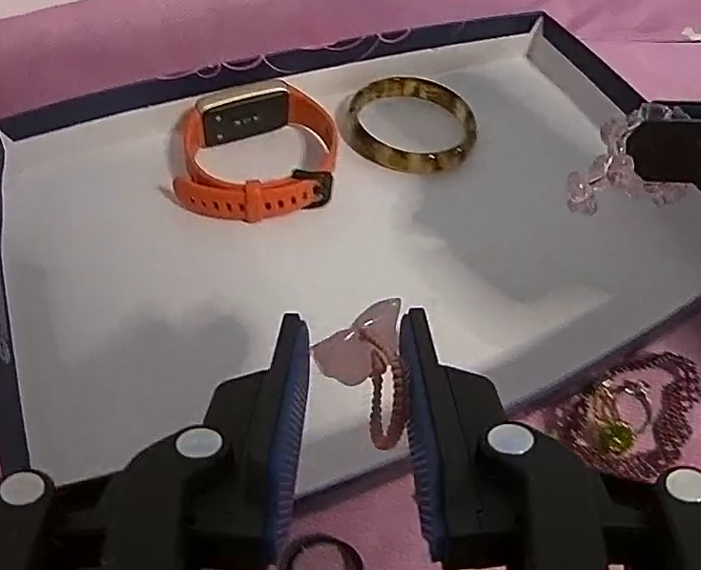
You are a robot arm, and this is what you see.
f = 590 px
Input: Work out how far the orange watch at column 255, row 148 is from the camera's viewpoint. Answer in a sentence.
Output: The camera is separated from the orange watch at column 255, row 148 by 25.4 centimetres.
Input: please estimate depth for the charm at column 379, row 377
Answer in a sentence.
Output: The estimated depth of the charm at column 379, row 377 from the camera is 13.1 centimetres.
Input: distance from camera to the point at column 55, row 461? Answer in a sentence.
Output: From where the picture was taken, the point at column 55, row 461 is about 16.5 centimetres away.
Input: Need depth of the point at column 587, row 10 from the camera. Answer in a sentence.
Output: The depth of the point at column 587, row 10 is 37.1 centimetres.
